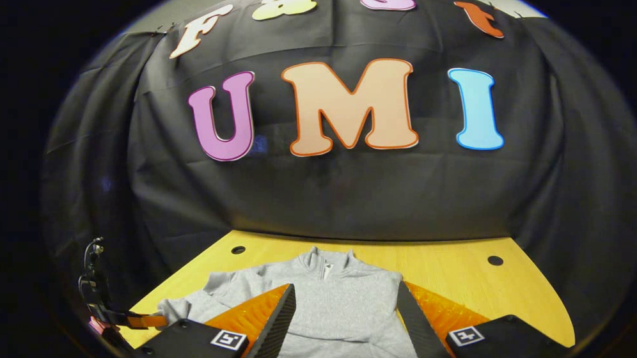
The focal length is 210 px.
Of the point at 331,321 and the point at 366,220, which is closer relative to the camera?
the point at 331,321

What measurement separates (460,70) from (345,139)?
1.604 ft

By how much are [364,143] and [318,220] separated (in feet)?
0.999

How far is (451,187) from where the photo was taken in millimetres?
533

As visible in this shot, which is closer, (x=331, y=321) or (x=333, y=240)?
(x=331, y=321)

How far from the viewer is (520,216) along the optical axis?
49.8 cm

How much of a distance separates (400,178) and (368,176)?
3.71 inches

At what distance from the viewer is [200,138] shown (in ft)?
2.053

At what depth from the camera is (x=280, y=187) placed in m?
0.638

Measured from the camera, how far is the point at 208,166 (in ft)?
2.142

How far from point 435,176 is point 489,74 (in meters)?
0.508

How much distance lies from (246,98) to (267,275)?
0.579 metres

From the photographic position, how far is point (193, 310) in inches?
11.50

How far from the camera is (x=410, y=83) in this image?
1.667ft

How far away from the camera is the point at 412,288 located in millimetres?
111

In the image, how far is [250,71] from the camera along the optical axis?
1.782ft

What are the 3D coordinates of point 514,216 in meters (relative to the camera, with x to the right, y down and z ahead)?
(0.742, 0.137, 0.503)

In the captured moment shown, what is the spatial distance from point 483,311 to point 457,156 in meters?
0.495

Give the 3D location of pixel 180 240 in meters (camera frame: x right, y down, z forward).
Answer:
(-0.624, 0.275, 0.718)

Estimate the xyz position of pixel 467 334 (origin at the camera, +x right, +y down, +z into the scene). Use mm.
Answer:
(63, 77, 46)

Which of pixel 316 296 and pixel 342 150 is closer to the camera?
pixel 316 296
